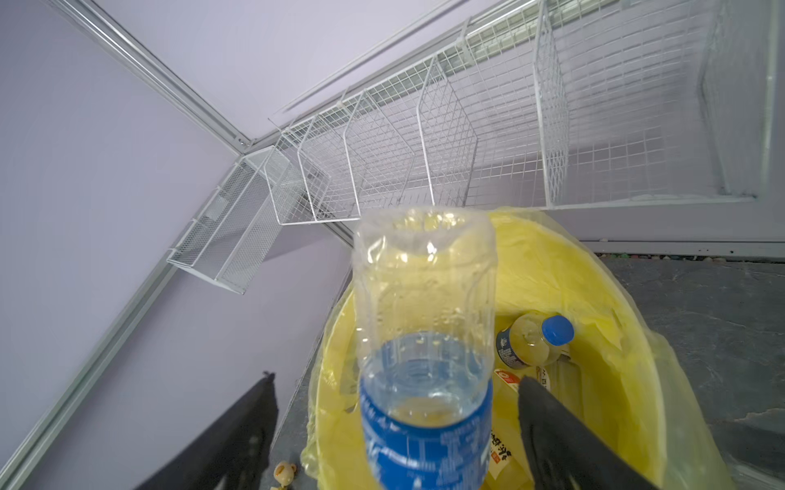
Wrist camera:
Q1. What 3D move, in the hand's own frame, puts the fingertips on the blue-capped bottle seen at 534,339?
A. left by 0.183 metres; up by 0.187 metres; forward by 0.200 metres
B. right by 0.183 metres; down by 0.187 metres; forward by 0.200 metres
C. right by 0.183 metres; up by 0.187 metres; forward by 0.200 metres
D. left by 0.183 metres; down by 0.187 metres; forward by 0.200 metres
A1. B

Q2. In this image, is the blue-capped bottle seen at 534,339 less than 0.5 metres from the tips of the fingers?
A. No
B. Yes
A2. B

